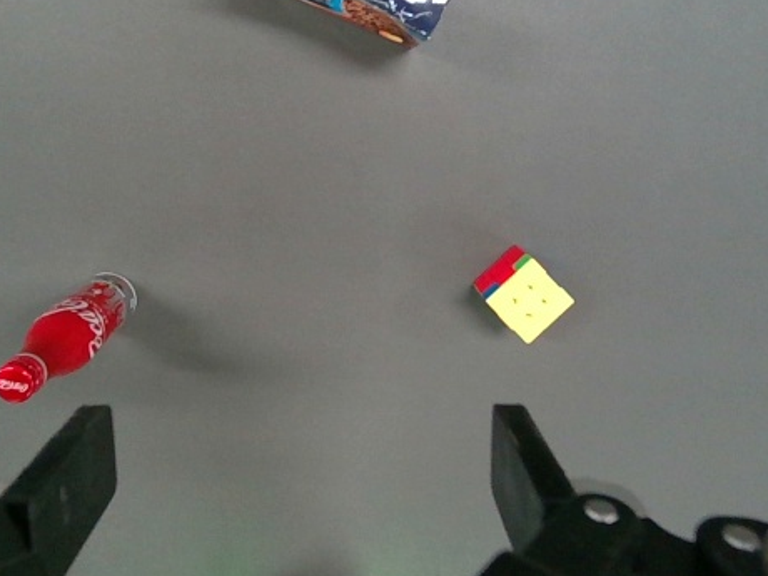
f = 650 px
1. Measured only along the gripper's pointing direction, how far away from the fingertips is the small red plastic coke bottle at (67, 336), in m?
0.323 m
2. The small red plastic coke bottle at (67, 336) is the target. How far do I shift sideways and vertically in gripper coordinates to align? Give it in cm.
left: 19.7 cm, then down: 9.6 cm
